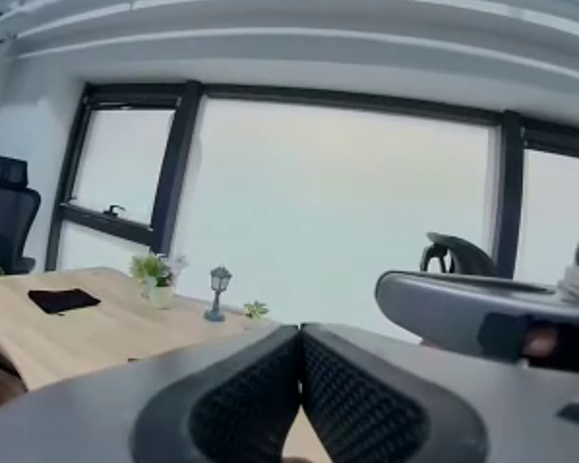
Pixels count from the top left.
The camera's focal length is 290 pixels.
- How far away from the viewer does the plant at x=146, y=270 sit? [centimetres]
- 94.5 centimetres
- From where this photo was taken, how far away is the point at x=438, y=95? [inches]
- 43.9 inches
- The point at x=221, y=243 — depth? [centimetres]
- 149.6 centimetres
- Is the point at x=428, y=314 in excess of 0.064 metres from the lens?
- yes
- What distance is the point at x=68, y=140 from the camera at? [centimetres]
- 163.4 centimetres
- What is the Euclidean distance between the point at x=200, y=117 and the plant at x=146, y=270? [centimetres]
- 94.9 centimetres
